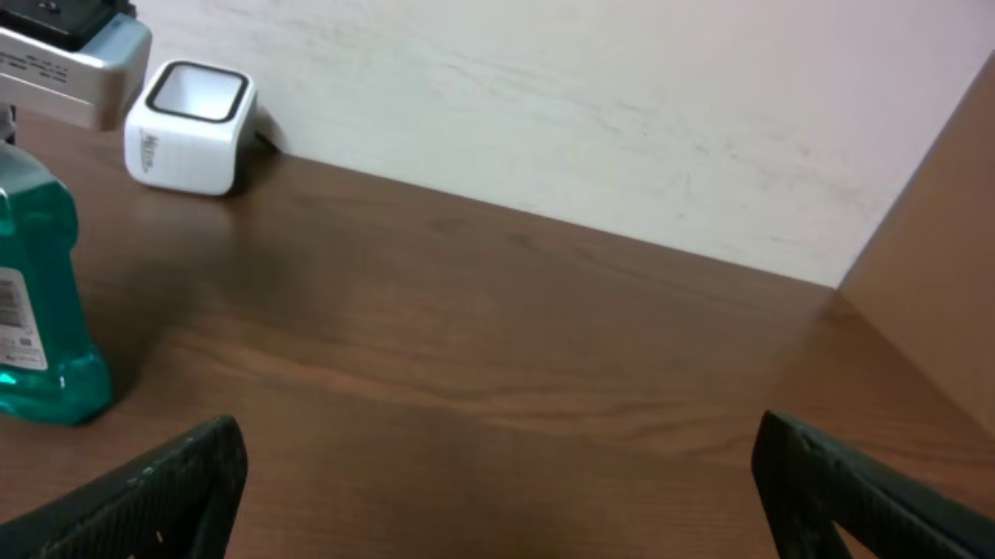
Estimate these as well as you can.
Q: How far ahead of the fingertips is the bottle at (53, 370), measured along the gripper's pointing direction?
A: 11.2 cm
Q: The bottle at (53, 370): left or right of the hand?
A: left
